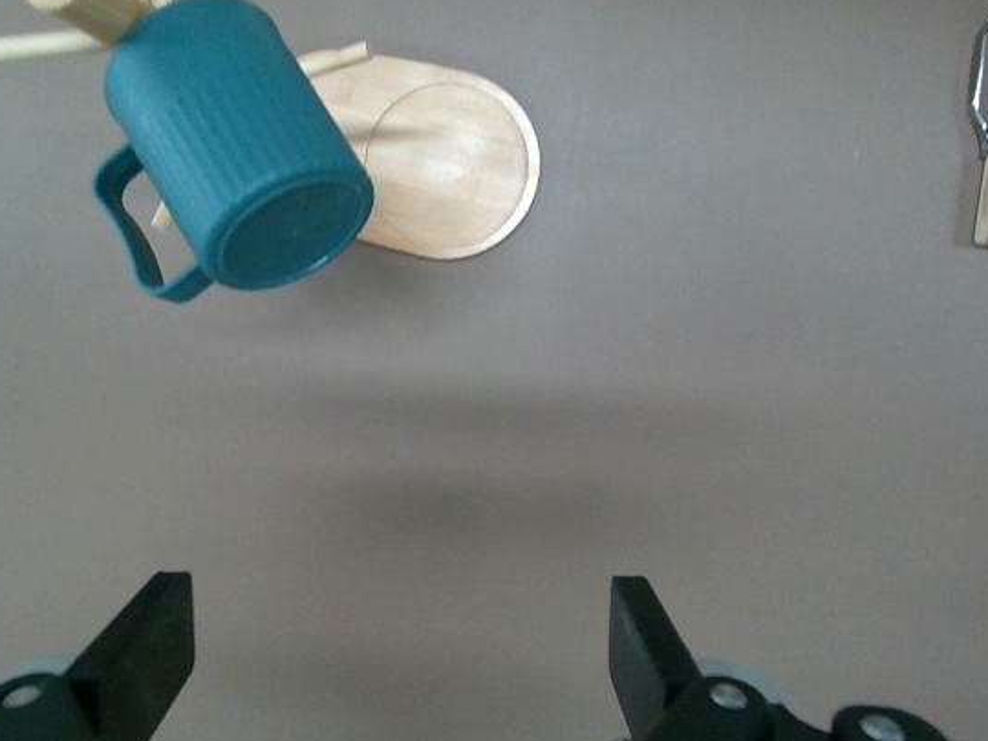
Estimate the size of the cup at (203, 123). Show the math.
True size: about 11.7 cm
Opposite edges: (152, 14), (278, 284)
Size in pixels = sqrt((278 - 152)^2 + (284 - 14)^2) = 298 px
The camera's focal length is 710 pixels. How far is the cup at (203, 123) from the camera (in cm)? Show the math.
Distance from the camera = focal length * true size / size in pixels = 710 * 11.7 / 298 = 27.9 cm
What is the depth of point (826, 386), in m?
0.512
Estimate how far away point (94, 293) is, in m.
0.556
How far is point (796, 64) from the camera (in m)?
0.496
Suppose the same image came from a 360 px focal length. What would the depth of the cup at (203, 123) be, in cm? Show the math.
Distance from the camera = focal length * true size / size in pixels = 360 * 11.7 / 298 = 14.1 cm
